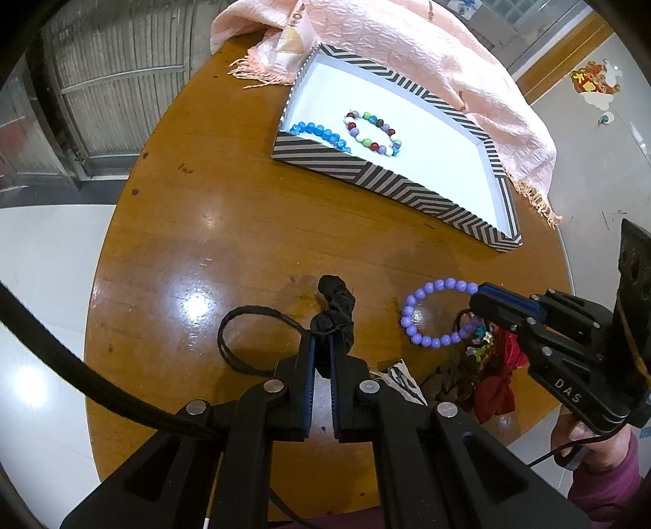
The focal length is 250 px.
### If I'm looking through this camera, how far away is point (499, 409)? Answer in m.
0.192 meters.

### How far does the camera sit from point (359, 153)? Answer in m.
0.238 meters.

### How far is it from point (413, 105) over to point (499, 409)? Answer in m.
0.435 meters.

